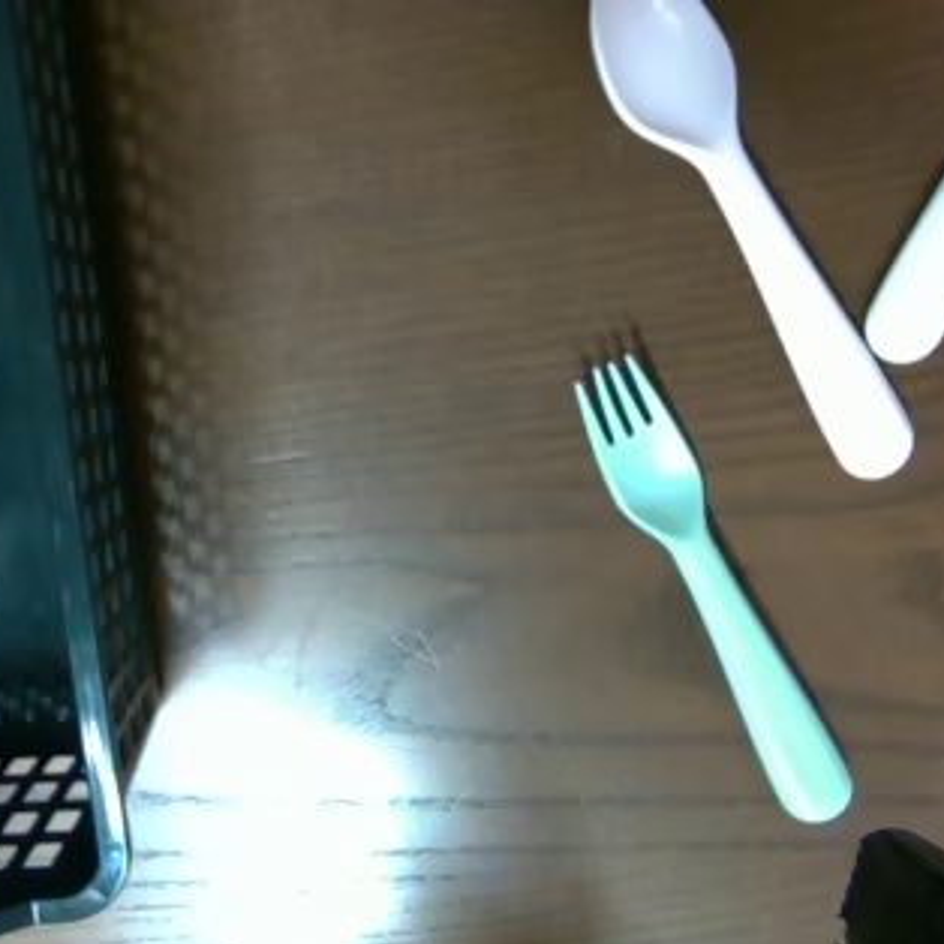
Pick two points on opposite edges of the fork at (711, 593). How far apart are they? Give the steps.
Real size ≈ 15.7 cm
Edge pixels: (599, 368), (825, 820)
Apparent size = sqrt((825 - 599)^2 + (820 - 368)^2) = 505 px
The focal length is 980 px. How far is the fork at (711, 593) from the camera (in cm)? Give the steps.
Distance = focal length * real size / apparent size = 980 * 15.7 / 505 = 30.5 cm
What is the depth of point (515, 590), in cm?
29.9
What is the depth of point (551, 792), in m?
0.312
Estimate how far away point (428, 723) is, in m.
0.309
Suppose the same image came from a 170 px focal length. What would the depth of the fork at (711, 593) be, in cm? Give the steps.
Distance = focal length * real size / apparent size = 170 * 15.7 / 505 = 5.3 cm
